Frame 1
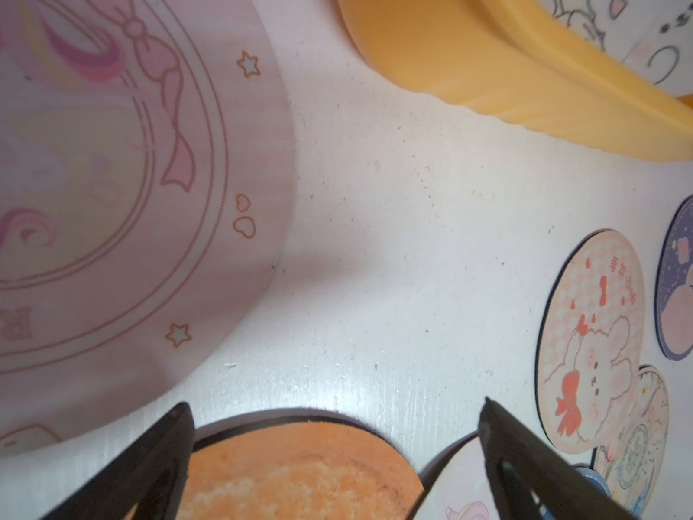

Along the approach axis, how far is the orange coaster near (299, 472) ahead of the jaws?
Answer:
Close to 1.1 cm.
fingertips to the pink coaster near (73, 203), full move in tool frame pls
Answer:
8.0 cm left, 6.1 cm up and 2.5 cm forward to reach the pink coaster near (73, 203).
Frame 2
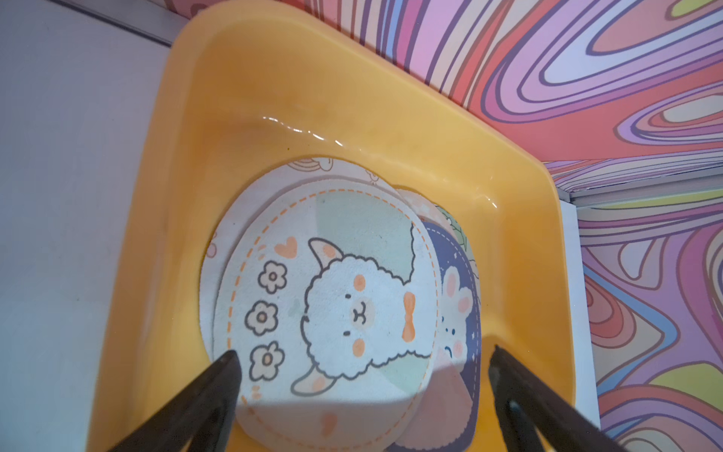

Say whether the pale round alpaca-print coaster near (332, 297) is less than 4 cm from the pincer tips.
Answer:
no
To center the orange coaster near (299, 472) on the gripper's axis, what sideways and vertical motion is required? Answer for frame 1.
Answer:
Adjust 1.4 cm left and 4.8 cm down.
